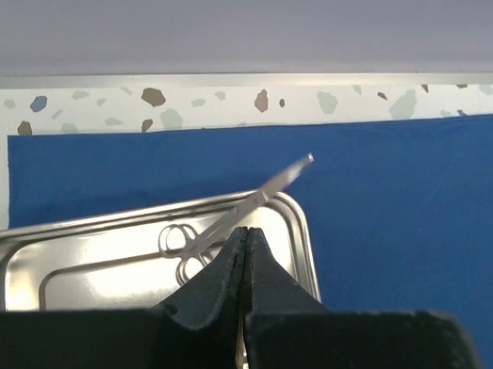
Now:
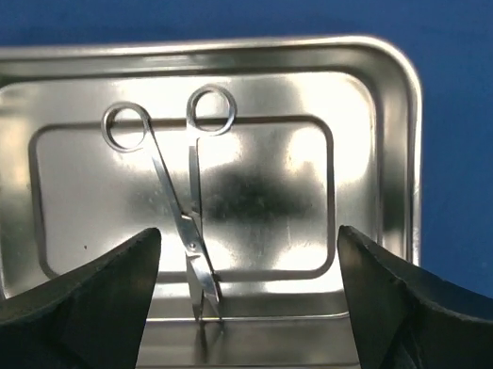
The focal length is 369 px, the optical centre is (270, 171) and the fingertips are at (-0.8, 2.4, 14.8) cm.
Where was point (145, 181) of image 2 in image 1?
[128, 301]
